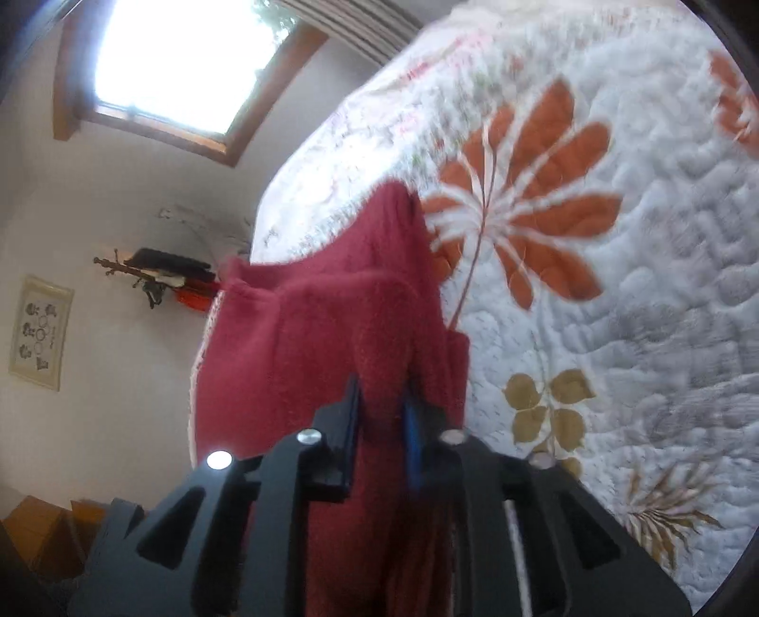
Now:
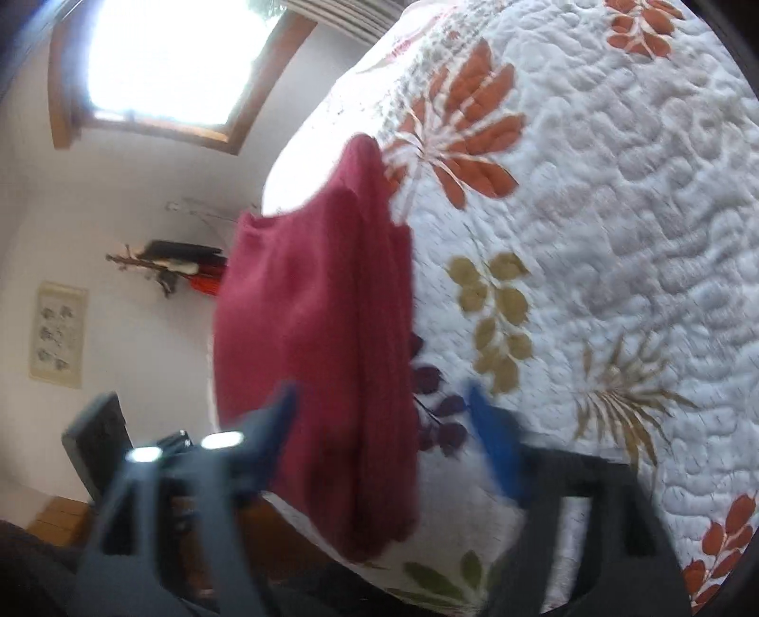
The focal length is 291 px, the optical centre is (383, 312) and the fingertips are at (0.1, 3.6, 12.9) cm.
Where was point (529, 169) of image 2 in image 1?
[621, 273]
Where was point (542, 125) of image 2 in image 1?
[643, 216]
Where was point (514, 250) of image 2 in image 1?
[582, 367]
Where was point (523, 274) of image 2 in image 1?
[588, 397]
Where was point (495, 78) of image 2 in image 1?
[581, 134]
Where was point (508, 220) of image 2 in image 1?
[582, 332]
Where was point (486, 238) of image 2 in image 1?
[552, 350]
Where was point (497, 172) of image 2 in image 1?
[577, 265]
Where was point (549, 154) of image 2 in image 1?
[648, 257]
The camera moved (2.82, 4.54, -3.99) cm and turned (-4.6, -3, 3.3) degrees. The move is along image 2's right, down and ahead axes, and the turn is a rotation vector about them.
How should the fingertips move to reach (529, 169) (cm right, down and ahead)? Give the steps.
Match in image 1: (621, 273)
Lens distortion: too large to triangulate
Depth by eye ≈ 12.3 cm
Right of the camera ≈ 7.6 cm
Down from the camera ≈ -7.4 cm
Offset = (right, down, depth) − fingertips = (7.6, -7.4, 12.3) − (0.1, 3.6, 12.9) = (7.5, -11.0, -0.6) cm
Between the fingers? no
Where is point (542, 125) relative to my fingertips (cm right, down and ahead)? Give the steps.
Match in image 1: (643, 216)
Lens distortion: too large to triangulate
Depth by eye ≈ 11.3 cm
Right of the camera ≈ 8.4 cm
Down from the camera ≈ -9.9 cm
Offset = (right, down, depth) − fingertips = (8.4, -9.9, 11.3) − (0.1, 3.6, 12.9) = (8.3, -13.5, -1.6) cm
Between the fingers? no
